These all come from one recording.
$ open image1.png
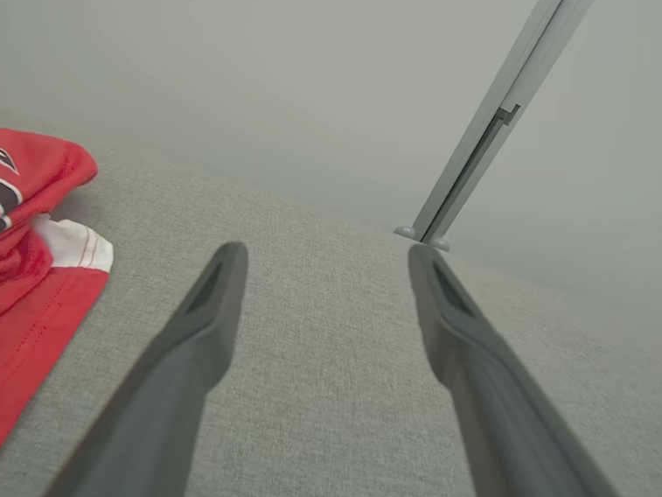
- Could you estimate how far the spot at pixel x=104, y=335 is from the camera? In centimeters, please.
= 23.0
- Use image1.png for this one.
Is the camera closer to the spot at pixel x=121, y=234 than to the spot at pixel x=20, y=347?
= no
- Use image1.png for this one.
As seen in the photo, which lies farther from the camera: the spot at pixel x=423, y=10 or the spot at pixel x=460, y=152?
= spot at pixel x=460, y=152
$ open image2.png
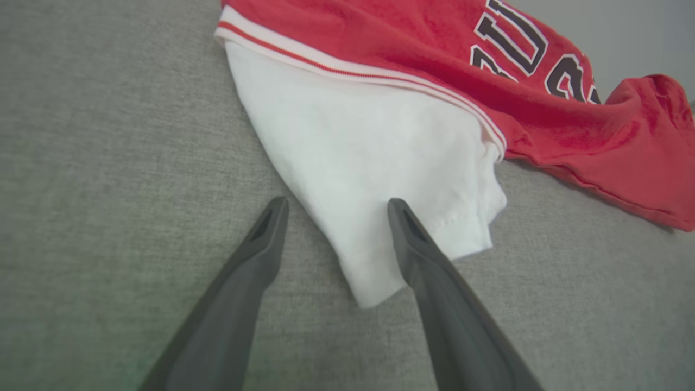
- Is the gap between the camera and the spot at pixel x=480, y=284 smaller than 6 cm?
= no
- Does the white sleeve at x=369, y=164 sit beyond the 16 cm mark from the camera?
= no
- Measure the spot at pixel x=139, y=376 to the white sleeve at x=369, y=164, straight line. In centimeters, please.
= 10.2
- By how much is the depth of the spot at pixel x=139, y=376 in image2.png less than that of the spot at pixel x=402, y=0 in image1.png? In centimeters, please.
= 51.7
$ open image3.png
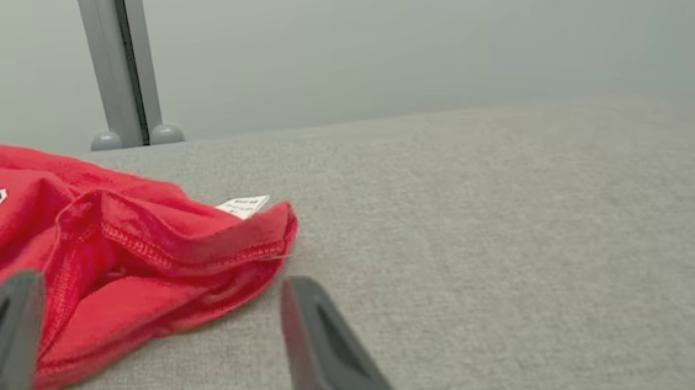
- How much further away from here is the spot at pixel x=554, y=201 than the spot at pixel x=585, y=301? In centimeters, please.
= 6.0
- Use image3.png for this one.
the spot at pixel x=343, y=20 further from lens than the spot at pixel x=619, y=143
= yes
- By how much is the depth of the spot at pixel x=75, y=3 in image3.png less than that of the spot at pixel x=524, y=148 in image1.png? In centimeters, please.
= 10.4
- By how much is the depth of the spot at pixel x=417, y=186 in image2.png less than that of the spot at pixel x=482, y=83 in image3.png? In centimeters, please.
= 58.8
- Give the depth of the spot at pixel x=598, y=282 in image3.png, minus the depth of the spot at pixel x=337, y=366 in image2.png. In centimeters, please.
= 18.4
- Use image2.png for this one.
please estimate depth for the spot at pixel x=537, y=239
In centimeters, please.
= 14.9
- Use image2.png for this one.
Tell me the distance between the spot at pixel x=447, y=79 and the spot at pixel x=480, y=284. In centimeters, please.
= 10.8
